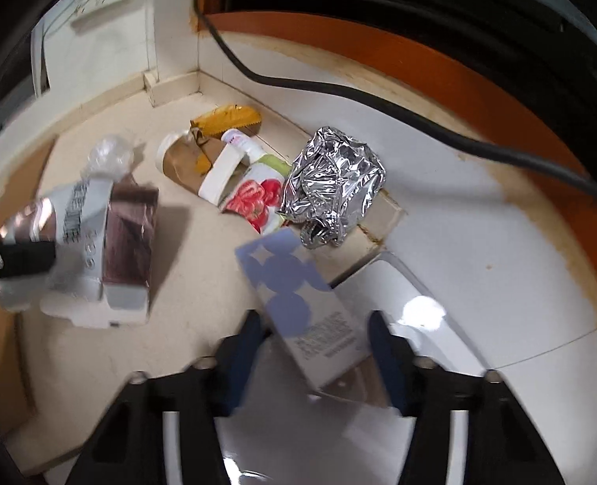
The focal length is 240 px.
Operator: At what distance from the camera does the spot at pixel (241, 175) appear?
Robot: 0.200 m.
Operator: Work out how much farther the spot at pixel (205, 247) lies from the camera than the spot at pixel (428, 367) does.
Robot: 0.108 m.
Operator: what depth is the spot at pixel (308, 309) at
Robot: 0.116 m.
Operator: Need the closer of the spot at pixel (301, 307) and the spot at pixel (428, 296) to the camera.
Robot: The spot at pixel (301, 307).
